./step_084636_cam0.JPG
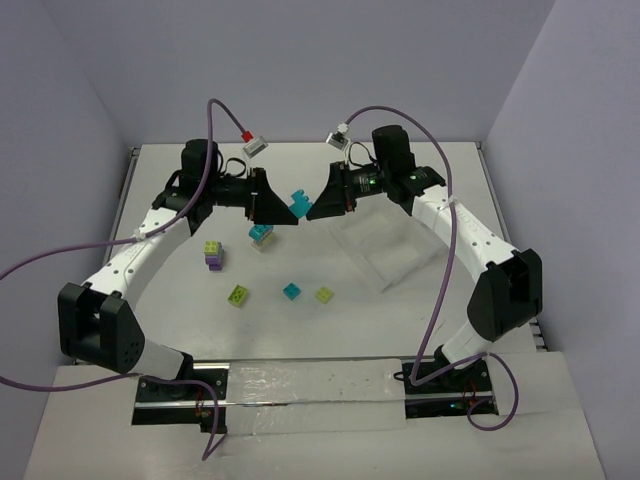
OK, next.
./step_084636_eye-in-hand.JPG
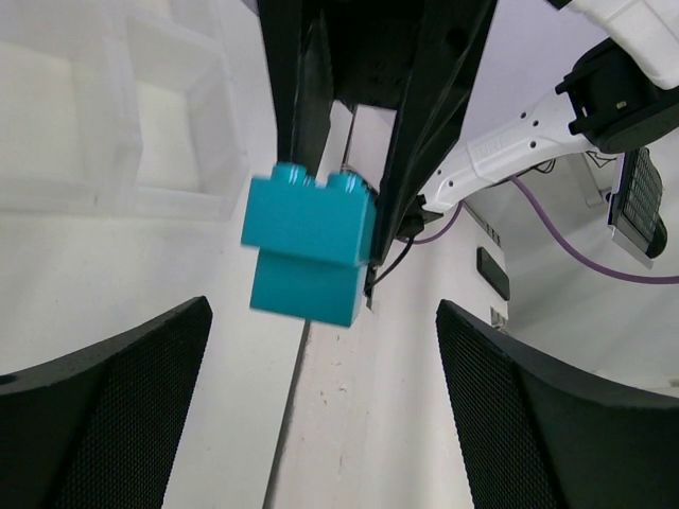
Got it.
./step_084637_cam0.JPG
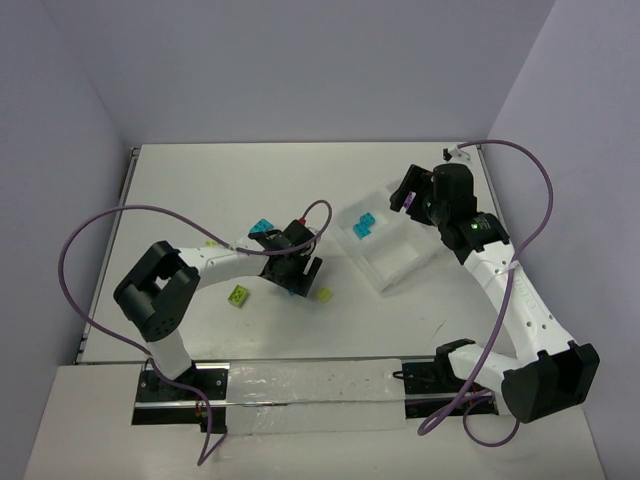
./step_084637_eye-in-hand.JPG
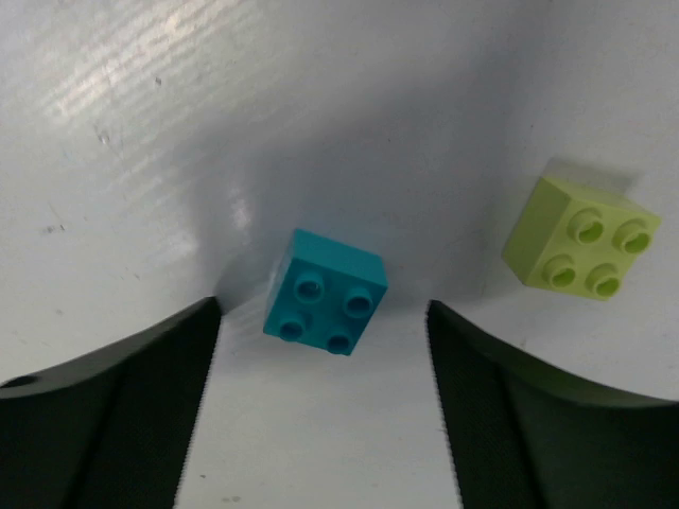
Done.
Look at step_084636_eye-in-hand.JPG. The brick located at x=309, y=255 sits 1.9 inches from the gripper's fingertips.
